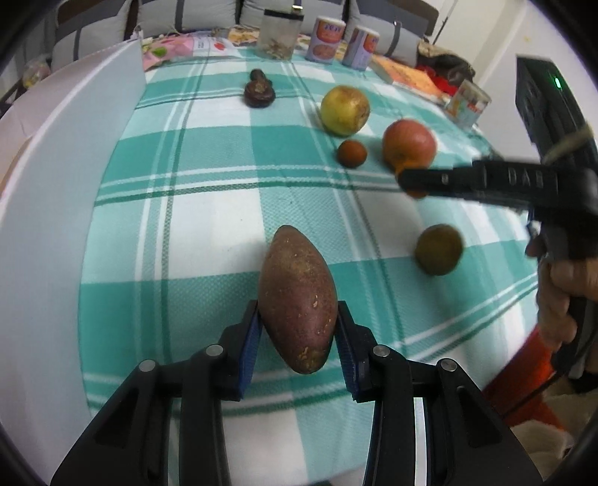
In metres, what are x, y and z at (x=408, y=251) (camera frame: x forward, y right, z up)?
(0.203, 0.107, -0.004)

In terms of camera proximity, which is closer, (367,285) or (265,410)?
(265,410)

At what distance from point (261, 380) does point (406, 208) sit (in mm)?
216

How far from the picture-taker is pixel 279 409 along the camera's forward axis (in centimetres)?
12.4

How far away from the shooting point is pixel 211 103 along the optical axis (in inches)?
9.86

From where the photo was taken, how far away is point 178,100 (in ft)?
0.806

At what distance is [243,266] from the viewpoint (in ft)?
0.540

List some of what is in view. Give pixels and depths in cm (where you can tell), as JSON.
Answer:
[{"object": "printed cup", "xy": [467, 102], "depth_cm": 37.3}, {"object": "clear jar", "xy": [278, 35]}, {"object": "long reddish-brown sweet potato", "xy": [298, 299], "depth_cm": 9.9}, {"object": "greenish-brown fruit", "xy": [438, 249], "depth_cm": 17.3}, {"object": "white board", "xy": [67, 156]}, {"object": "green-and-white checked cloth", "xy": [209, 156], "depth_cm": 20.6}]

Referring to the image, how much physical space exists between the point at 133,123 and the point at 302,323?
0.313 m

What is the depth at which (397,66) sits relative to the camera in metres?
0.470

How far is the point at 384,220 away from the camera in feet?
0.701

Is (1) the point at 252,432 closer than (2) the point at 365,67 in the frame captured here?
Yes

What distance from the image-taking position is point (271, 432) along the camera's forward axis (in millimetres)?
116

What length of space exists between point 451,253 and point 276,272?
0.511ft

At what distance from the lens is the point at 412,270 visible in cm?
19.4

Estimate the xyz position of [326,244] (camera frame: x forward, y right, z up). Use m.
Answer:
(0.187, 0.024, 0.003)

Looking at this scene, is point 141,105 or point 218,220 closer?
point 218,220

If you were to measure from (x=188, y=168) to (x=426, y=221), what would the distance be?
0.256m
